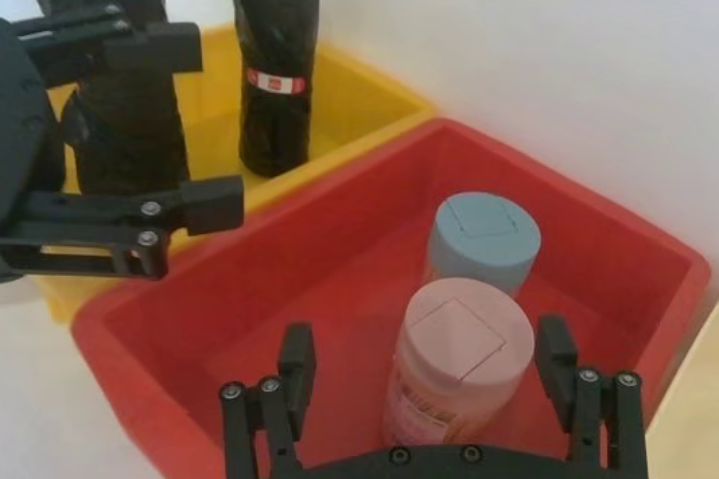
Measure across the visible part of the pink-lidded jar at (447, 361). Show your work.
True size ≈ 4.7 cm
Endpoints: (395, 353), (524, 373)
Apparent size = √((524 - 395)² + (373 - 353)²) = 131 px
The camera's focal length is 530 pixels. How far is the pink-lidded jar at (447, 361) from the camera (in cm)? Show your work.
Depth = focal length · true size / apparent size = 530 · 4.7 / 131 = 19.0 cm
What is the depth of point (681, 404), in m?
0.265
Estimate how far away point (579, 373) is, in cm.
14.8
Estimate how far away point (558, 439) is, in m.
0.249
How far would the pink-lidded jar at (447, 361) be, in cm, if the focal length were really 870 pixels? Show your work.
Depth = focal length · true size / apparent size = 870 · 4.7 / 131 = 31.2 cm
